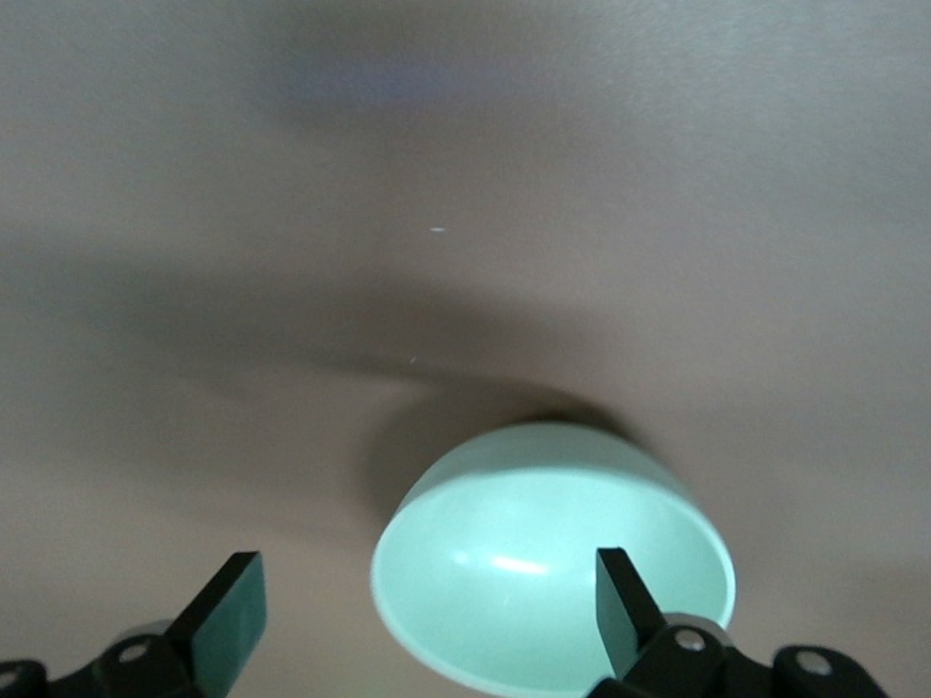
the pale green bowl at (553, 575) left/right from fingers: 53 mm right
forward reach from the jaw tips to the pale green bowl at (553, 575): 101 mm
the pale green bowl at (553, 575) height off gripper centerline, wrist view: 61 mm down
